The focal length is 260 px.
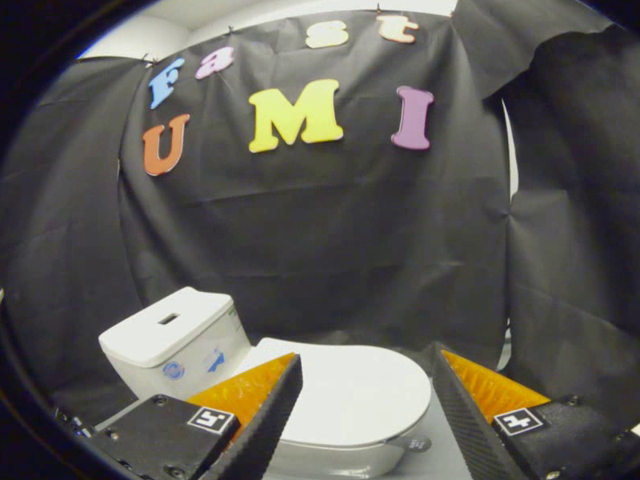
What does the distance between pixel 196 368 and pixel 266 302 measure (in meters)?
0.772

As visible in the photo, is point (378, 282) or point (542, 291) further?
point (378, 282)

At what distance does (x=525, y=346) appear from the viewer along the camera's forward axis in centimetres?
58.4

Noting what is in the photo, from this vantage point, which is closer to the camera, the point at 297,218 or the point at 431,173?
the point at 431,173

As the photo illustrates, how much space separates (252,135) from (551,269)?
1254 millimetres

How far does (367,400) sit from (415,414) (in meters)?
0.104

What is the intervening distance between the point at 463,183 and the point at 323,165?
553mm

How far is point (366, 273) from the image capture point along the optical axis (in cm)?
109.1

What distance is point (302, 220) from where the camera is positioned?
3.522 feet

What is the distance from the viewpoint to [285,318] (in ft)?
3.992

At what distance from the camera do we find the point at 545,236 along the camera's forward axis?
0.559 metres

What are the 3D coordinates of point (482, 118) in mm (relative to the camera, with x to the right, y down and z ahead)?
(578, -553, 728)

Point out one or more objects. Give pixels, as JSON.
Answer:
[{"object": "bowl", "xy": [334, 462]}]

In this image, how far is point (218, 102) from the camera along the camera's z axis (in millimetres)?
1000

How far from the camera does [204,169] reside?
109.1cm

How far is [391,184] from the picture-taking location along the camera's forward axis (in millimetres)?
978

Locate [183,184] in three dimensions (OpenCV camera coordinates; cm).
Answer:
(-69.8, -32.1, 112.9)

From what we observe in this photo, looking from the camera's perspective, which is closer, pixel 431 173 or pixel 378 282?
pixel 431 173
